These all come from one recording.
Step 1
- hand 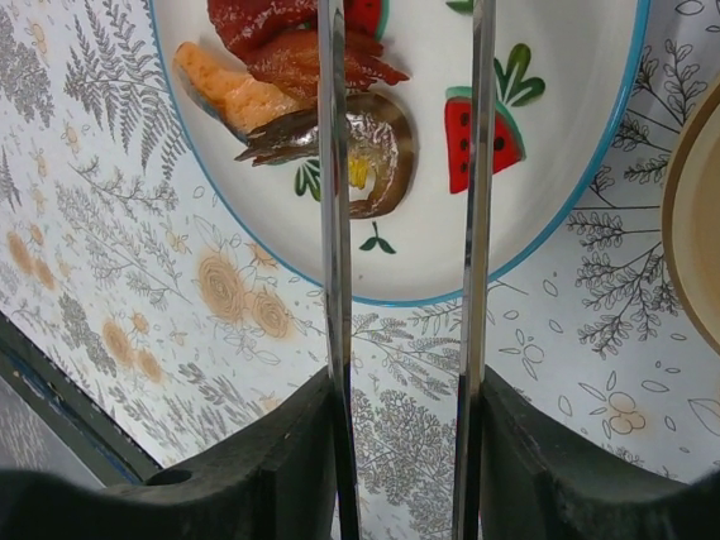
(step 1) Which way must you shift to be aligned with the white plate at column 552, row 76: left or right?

right

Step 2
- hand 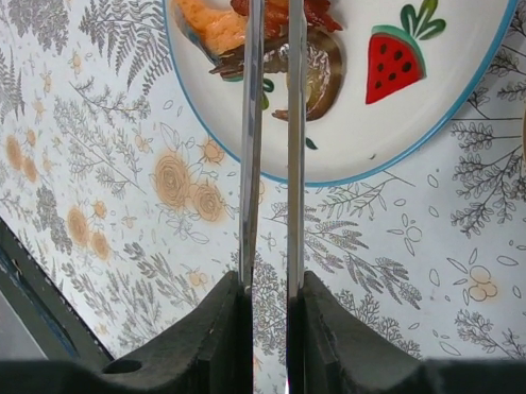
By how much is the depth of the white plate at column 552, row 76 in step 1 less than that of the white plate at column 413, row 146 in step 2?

4.0 cm

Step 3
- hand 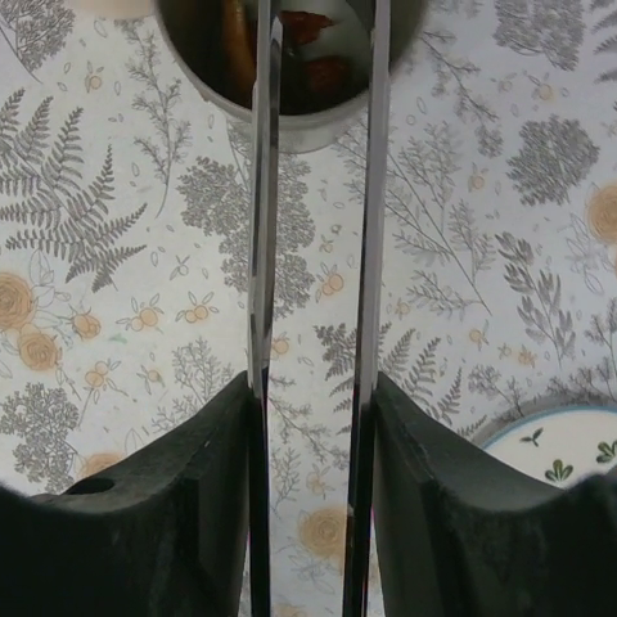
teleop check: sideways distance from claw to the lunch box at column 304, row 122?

left 0.4 cm

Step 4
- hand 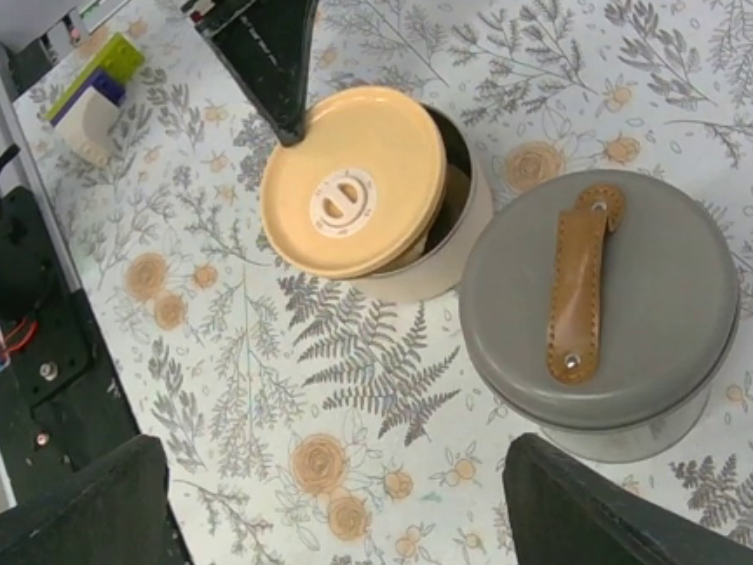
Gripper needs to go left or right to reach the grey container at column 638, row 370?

right

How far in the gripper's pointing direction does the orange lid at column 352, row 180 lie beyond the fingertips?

26.9 cm

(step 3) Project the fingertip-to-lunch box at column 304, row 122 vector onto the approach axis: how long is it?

11.8 cm

